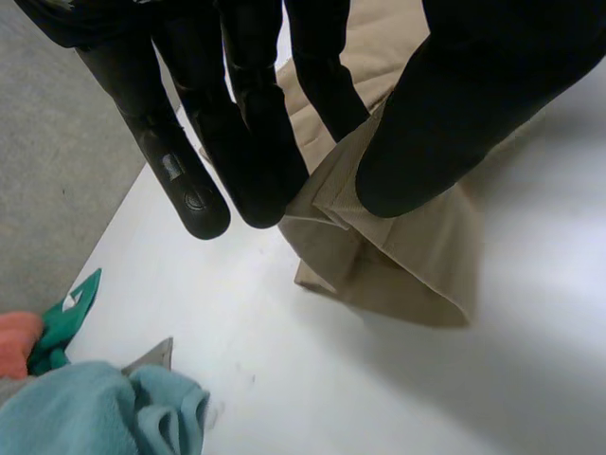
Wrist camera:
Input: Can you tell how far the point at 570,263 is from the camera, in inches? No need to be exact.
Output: ~8 inches
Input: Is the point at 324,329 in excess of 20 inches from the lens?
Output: nope
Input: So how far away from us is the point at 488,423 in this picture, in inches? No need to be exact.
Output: ~8 inches
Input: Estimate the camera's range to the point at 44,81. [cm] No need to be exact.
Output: ~65 centimetres
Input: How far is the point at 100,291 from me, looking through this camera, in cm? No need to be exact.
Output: ~62 centimetres
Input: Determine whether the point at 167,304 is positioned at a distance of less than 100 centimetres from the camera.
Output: yep
